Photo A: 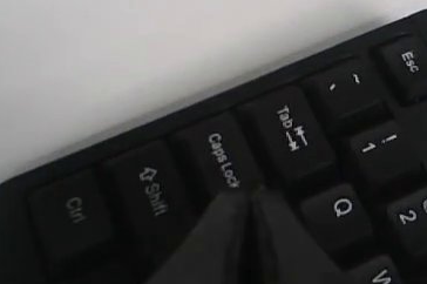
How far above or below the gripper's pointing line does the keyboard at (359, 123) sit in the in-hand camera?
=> Jog 0.6 inches up.
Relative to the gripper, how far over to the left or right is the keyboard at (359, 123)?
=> Just about 1.2 inches right.
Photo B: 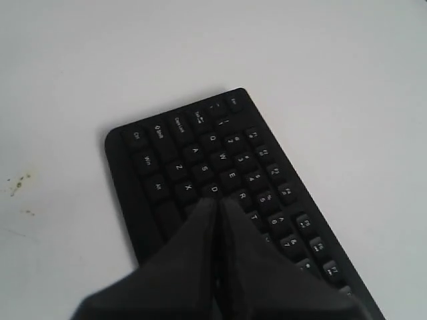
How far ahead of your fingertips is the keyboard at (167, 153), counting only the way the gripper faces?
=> About 6.1 inches, forward only.
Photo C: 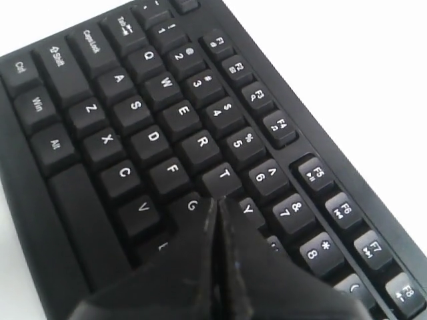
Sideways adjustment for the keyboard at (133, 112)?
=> About 1.6 inches left, I think.
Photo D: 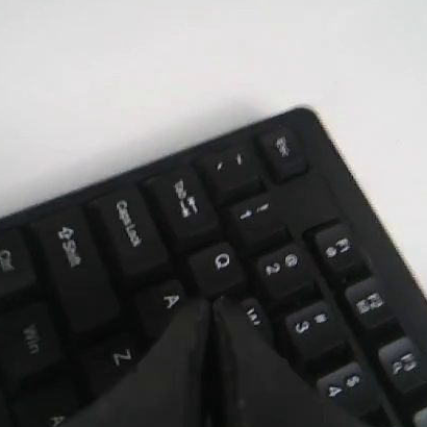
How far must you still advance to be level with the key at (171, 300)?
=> It's 1.3 inches.
